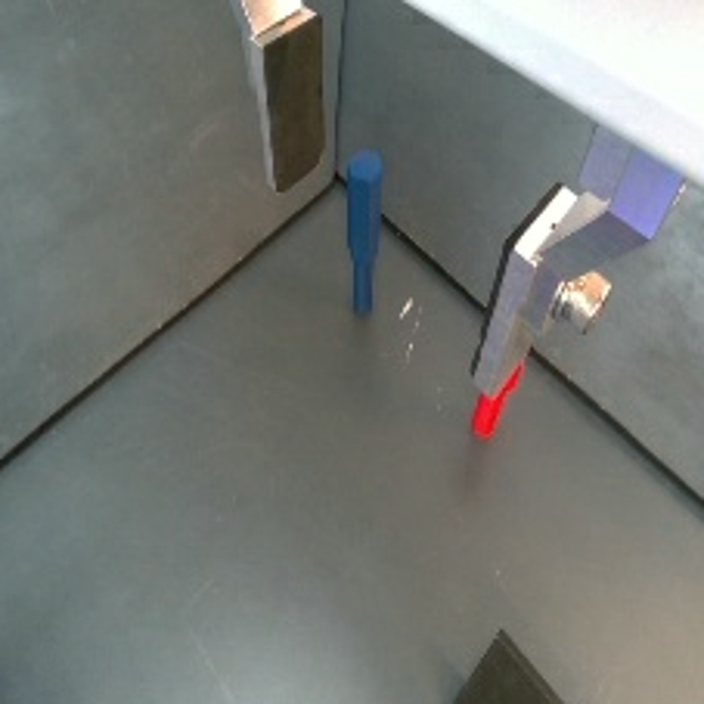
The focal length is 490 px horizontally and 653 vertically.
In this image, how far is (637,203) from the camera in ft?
0.281

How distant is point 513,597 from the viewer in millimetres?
280

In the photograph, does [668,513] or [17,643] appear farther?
[668,513]

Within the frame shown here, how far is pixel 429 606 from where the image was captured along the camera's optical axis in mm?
279

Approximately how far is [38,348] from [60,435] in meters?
0.046

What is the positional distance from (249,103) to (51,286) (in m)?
0.180

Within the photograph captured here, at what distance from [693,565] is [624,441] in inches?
2.60

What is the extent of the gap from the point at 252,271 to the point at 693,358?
0.314 meters

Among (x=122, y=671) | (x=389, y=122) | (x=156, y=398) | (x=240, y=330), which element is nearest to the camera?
(x=122, y=671)

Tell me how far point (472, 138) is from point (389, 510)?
0.725 ft

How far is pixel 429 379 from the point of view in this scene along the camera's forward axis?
349 mm

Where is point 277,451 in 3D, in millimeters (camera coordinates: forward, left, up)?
(324, 49, -49)

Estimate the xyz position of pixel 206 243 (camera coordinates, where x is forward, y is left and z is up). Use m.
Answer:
(0.377, 0.113, 0.063)

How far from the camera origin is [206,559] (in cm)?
29.1

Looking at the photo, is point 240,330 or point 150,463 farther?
point 240,330

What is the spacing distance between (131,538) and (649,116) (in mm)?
311

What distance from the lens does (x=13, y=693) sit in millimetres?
259

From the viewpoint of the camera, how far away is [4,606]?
27.9cm

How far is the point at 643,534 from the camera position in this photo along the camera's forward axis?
297 millimetres

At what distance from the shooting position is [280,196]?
408 millimetres

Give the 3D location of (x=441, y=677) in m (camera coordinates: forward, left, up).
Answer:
(0.261, -0.049, -0.132)

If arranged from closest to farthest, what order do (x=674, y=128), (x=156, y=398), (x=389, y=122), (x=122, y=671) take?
(x=674, y=128)
(x=122, y=671)
(x=156, y=398)
(x=389, y=122)

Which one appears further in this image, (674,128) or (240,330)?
(240,330)
